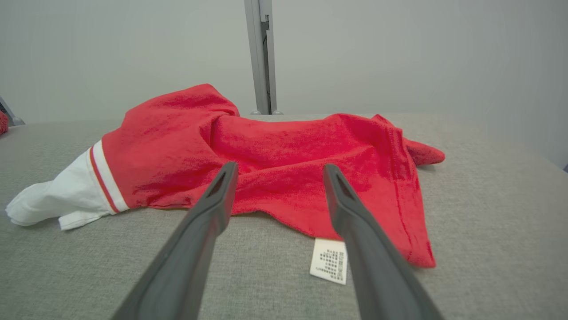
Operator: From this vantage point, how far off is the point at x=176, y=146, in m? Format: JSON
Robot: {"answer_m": 0.209}
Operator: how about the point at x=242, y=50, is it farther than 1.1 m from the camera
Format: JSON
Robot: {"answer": false}
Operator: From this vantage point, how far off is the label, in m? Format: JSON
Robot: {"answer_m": 0.158}
